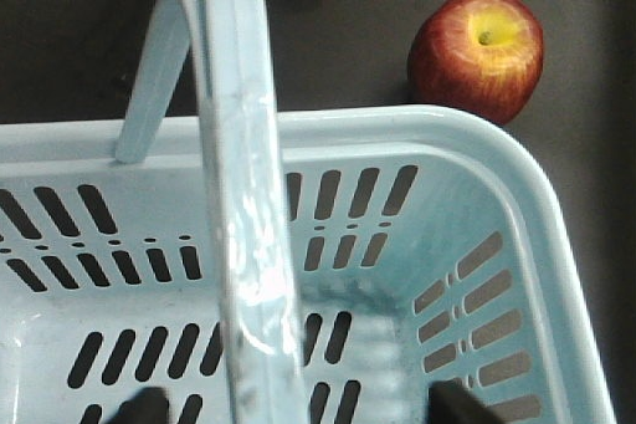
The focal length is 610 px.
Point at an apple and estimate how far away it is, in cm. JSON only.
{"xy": [476, 59], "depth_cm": 34.9}
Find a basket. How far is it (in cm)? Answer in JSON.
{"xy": [70, 289], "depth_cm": 33.7}
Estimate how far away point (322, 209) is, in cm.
29.2
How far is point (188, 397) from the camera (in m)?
0.347
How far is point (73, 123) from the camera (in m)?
0.232
